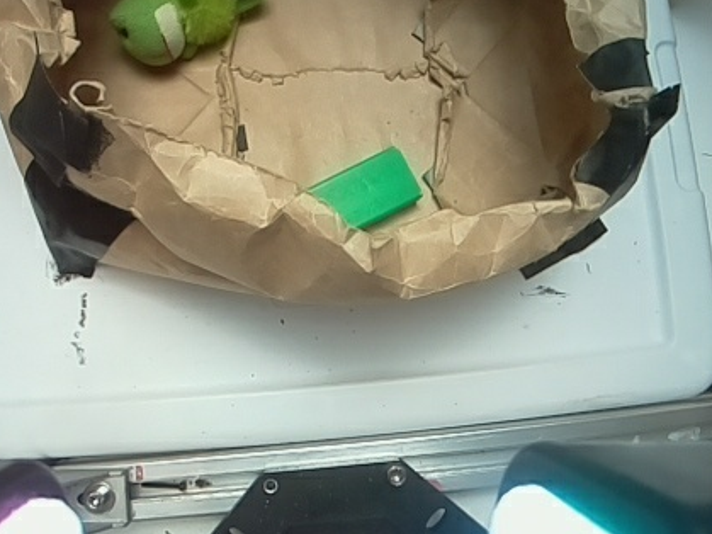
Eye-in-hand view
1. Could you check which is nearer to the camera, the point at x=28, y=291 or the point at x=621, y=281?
point at x=28, y=291
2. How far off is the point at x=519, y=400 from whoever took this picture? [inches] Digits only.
11.3
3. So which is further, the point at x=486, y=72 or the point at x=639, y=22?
point at x=486, y=72
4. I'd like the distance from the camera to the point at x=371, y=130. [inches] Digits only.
11.9
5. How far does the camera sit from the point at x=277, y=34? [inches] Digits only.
11.8
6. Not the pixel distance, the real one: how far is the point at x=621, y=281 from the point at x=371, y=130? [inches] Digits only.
5.9
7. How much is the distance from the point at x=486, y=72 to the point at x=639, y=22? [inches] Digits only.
4.2
